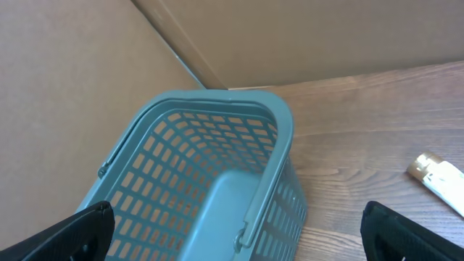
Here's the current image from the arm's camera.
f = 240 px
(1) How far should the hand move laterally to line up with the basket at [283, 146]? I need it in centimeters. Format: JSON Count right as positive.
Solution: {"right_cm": 5.2}
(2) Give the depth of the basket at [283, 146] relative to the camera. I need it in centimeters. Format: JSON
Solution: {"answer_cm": 24.2}
